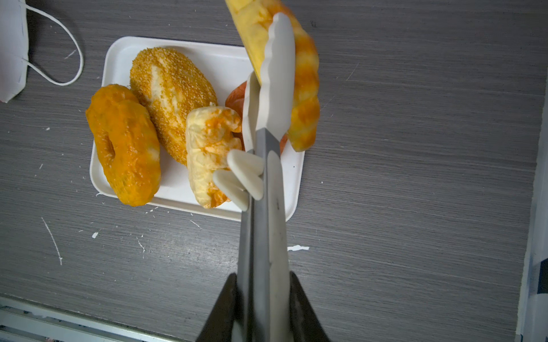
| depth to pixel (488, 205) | 242 mm |
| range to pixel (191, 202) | 279 mm |
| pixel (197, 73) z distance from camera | 244 mm |
